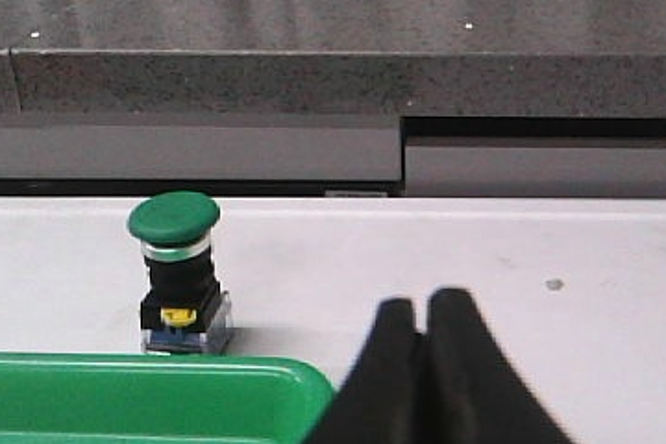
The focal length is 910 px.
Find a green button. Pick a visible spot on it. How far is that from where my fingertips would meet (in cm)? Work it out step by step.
Where the fingertips would meet: at (439, 363), depth ≈ 11.7 cm
Green button: at (176, 217), depth ≈ 39.0 cm
Ahead = object depth - fingertip depth = 39.0 - 11.7 = 27.3 cm
Right of the fingertips ≈ -10.5 cm
Down from the fingertips ≈ 1.2 cm
Straight-line distance = sqrt(ahead^2 + right^2 + down^2) = sqrt(27.3^2 + (-10.5)^2 + 1.2^2) = 29.3 cm
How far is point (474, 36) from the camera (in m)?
0.542
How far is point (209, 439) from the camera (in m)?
0.373
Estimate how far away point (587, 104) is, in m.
0.522
